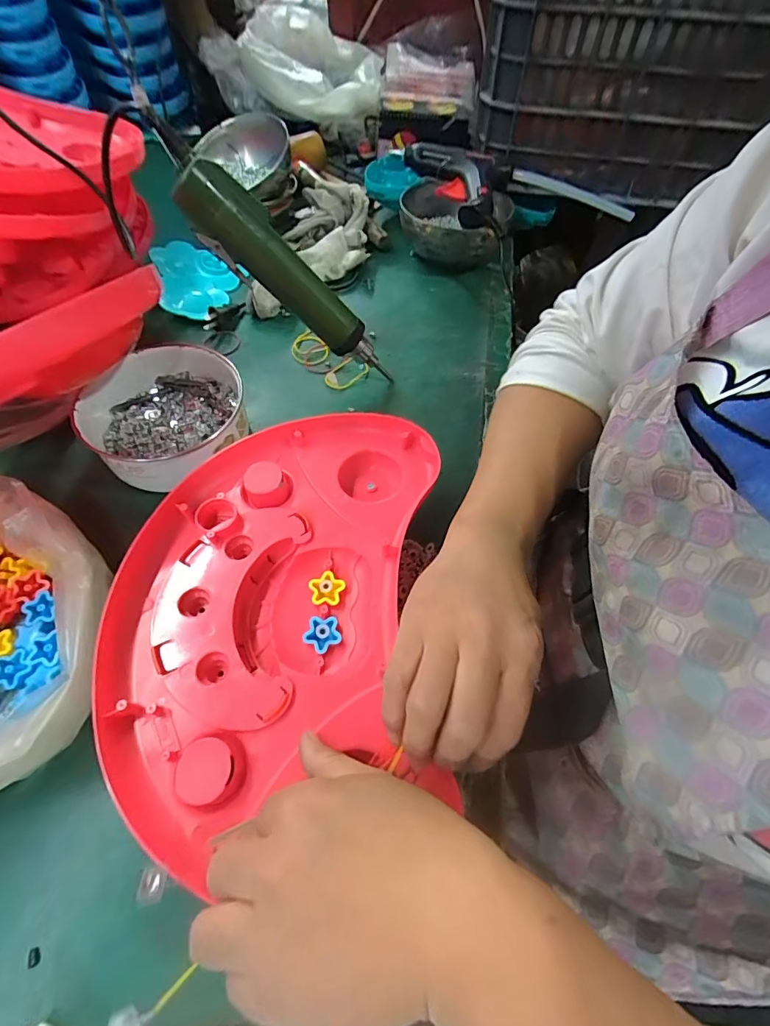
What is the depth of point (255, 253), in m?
0.387
